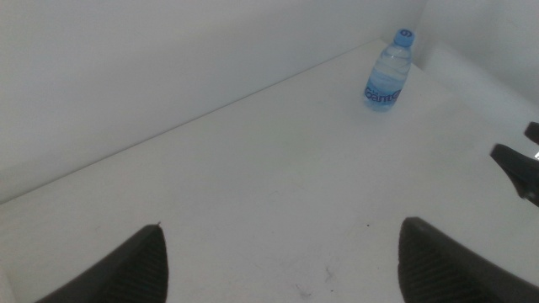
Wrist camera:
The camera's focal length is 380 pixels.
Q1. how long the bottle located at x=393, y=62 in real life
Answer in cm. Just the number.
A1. 15.9

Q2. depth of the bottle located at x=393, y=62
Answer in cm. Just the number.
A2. 65.8

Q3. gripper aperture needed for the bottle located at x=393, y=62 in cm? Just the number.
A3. 6.0

